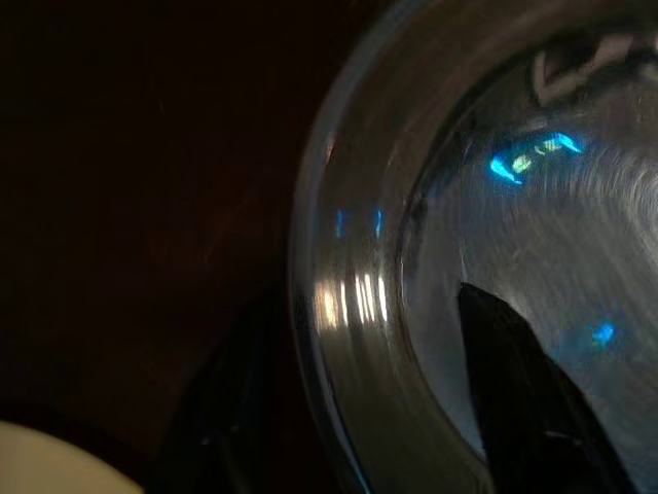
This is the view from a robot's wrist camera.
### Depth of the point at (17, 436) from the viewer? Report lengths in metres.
0.111 metres.

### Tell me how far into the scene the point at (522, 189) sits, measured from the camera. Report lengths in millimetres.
118 millimetres.

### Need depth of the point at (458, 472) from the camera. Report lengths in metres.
0.105 metres.

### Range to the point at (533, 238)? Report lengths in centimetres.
11.8 centimetres.

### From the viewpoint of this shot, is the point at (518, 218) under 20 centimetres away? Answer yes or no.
Yes.

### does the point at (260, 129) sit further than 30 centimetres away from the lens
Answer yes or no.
No.

